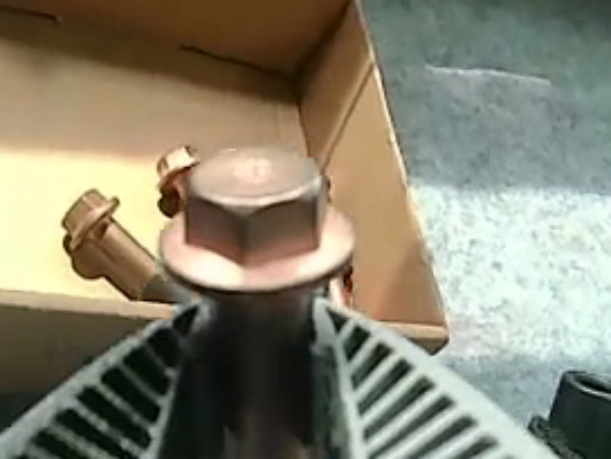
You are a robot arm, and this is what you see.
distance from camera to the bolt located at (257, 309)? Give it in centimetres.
around 11.3 centimetres
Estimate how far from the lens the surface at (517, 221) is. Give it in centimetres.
around 45.0 centimetres
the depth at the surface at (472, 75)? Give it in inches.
around 19.6 inches
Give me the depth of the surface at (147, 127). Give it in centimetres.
around 36.7 centimetres
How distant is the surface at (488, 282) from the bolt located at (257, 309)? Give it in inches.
around 12.4 inches
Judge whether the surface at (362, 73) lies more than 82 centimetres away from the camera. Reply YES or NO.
NO
